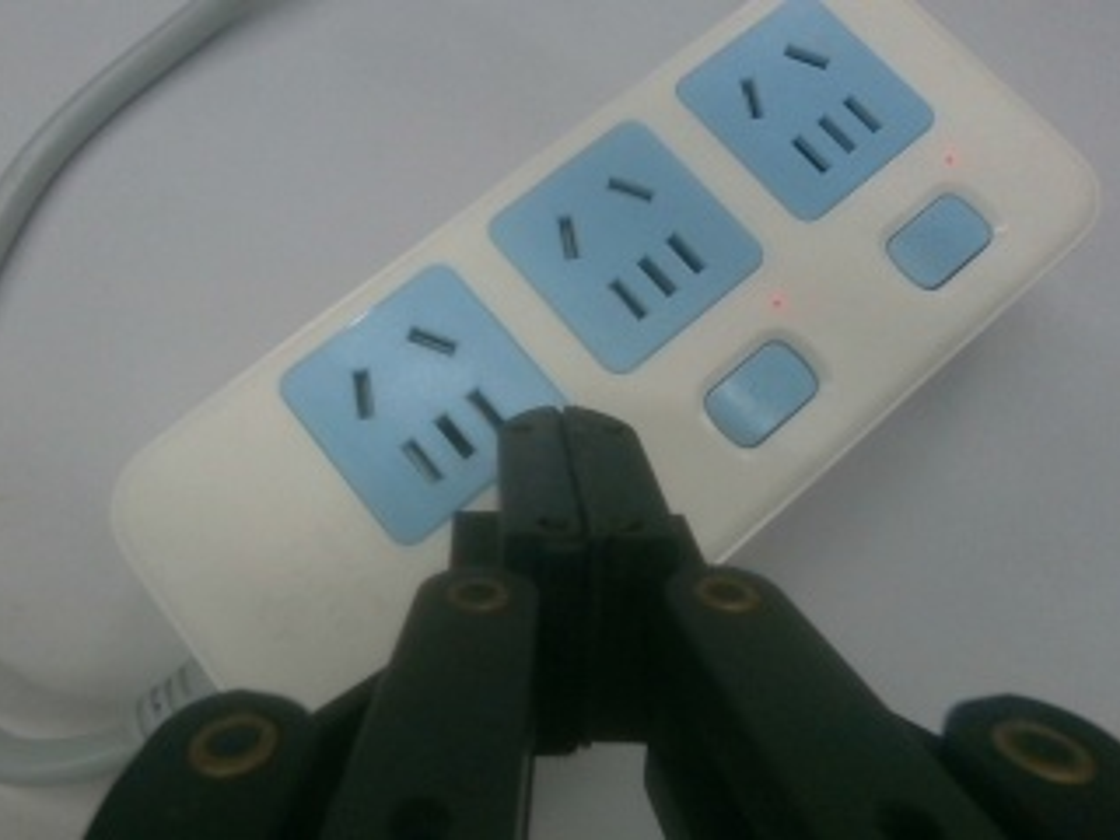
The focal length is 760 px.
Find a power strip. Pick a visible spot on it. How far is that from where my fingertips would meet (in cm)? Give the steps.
Where the fingertips would meet: pixel (551, 478), depth ≈ 11.2 cm
Power strip: pixel (743, 257), depth ≈ 12.4 cm
Forward = object depth - fingertip depth = 12.4 - 11.2 = 1.2 cm
Right of the fingertips ≈ 3.2 cm
Down from the fingertips ≈ -3.5 cm
Total distance = sqrt(forward^2 + right^2 + down^2) = sqrt(1.2^2 + 3.2^2 + (-3.5)^2) = 4.9 cm
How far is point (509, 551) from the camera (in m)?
0.08
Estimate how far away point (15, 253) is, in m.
0.15
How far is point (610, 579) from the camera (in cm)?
7.7
